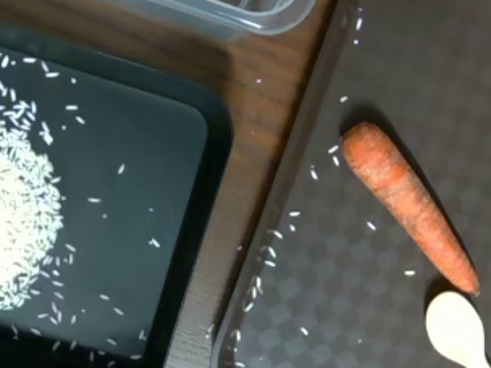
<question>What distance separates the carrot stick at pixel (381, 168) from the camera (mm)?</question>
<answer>~293 mm</answer>
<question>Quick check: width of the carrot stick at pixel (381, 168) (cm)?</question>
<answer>~2.2 cm</answer>
